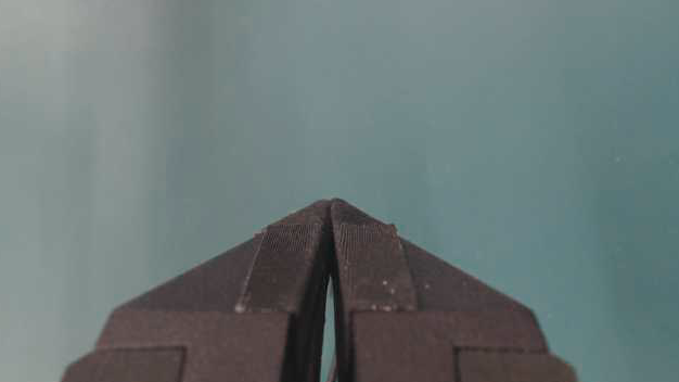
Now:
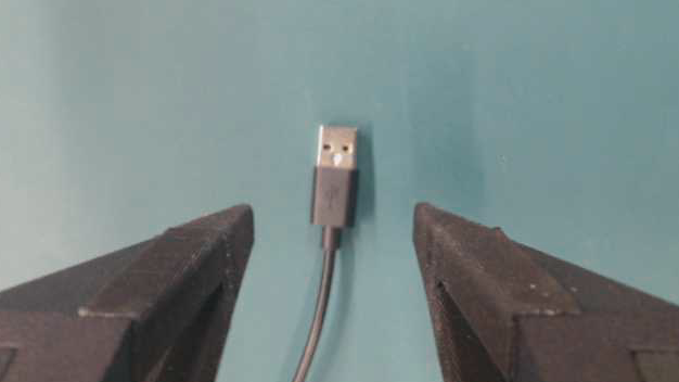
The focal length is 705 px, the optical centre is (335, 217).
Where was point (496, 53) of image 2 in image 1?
[461, 173]
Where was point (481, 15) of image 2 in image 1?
[449, 147]
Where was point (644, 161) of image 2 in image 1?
[575, 250]
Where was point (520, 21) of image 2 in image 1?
[477, 151]
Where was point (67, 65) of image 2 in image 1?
[145, 177]
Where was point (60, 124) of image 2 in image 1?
[133, 219]
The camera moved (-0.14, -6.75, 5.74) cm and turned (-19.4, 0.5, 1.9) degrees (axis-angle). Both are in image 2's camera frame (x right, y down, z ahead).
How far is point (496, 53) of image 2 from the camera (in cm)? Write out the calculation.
In image 1: (461, 173)
Lens distortion: small
With the camera's turn undone = (461, 173) rotated by (19.4, -0.5, -1.9) degrees = (459, -86)
Parallax in y = -86 - 53 = -139 px
Pixels from centre = -86 - 217 = -303 px
Depth = (focal length * move down - pixels from centre * move ahead) / parallax = (705 * (-6.75) - (-303) * 5.74) / (-139) = (-4758.75 - (-1739.22)) / (-139) = -3019.53 / (-139) = 21.7 cm
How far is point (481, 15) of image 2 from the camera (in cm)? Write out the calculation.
In image 1: (449, 147)
Lens distortion: small
With the camera's turn undone = (449, 147) rotated by (19.4, -0.5, -1.9) degrees = (447, -117)
Parallax in y = -117 - 15 = -132 px
Pixels from centre = -117 - 217 = -334 px
Depth = (focal length * move down - pixels from centre * move ahead) / parallax = (705 * (-6.75) - (-334) * 5.74) / (-132) = (-4758.75 - (-1917.16)) / (-132) = -2841.59 / (-132) = 21.5 cm
